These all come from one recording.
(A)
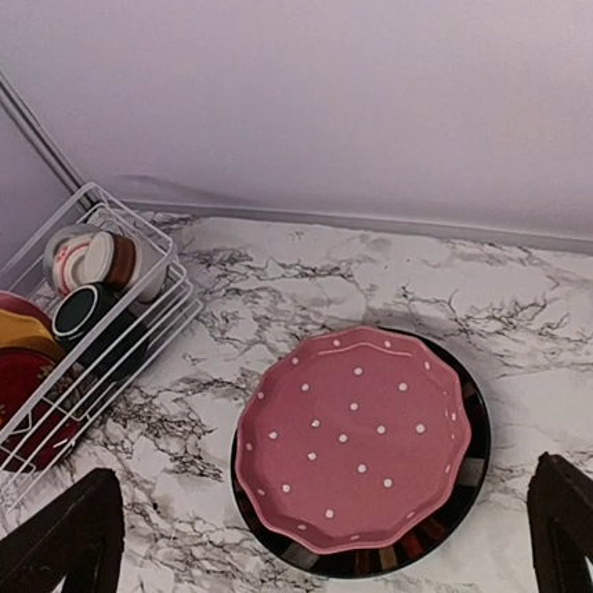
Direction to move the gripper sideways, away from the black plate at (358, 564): left.
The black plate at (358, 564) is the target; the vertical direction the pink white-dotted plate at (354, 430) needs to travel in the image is down.
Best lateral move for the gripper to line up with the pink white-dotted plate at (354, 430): right.
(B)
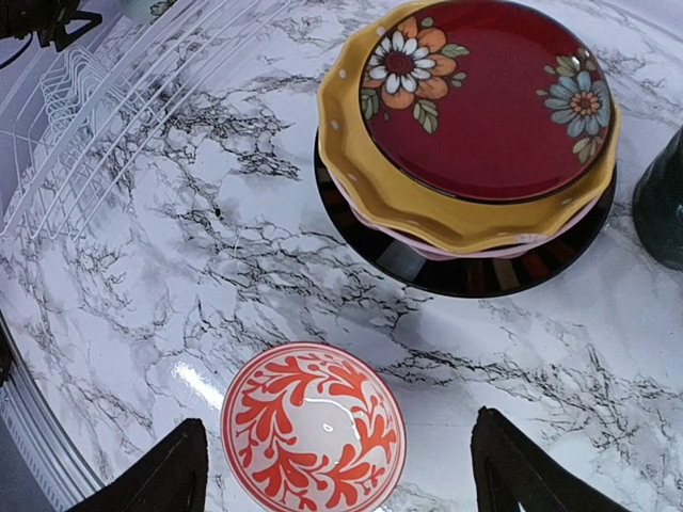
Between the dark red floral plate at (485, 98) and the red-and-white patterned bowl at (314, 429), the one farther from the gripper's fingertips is the dark red floral plate.
